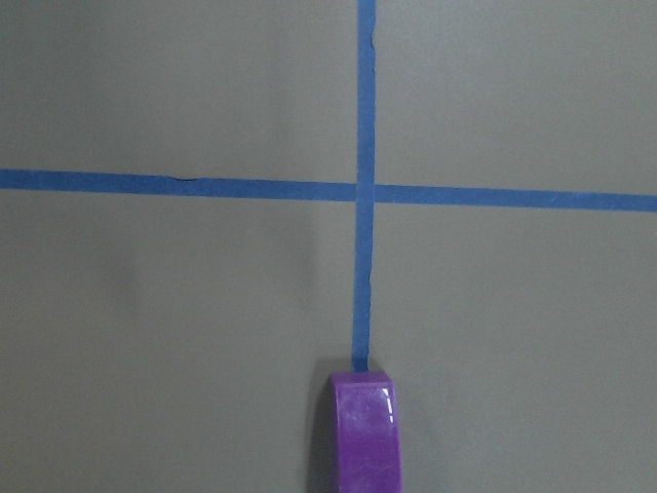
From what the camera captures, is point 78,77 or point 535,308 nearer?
point 78,77

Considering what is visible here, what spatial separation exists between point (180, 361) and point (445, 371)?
0.143 meters

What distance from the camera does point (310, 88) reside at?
251mm

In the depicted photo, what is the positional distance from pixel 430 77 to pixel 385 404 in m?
0.173

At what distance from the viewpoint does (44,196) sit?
0.238m

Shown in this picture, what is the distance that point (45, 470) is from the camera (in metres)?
0.241

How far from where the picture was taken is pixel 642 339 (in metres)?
0.279

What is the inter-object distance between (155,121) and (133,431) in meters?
0.160

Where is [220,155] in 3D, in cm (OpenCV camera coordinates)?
(-5.6, -4.9, 24.7)

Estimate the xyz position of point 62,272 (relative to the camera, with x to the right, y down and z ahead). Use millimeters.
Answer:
(-134, 12, 240)

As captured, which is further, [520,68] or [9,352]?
[520,68]

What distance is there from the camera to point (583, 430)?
276 millimetres

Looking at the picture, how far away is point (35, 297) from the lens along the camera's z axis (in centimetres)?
23.8

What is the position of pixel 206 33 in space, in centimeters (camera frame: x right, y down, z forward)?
(-6.2, -11.0, 24.4)

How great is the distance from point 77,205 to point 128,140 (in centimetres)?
4.2

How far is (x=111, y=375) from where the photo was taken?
24.4 cm

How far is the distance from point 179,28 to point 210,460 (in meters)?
0.224

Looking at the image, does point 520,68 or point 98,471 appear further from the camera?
point 520,68

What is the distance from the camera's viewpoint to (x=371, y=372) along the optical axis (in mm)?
256

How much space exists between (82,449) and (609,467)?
0.963 ft

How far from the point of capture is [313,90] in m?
0.252
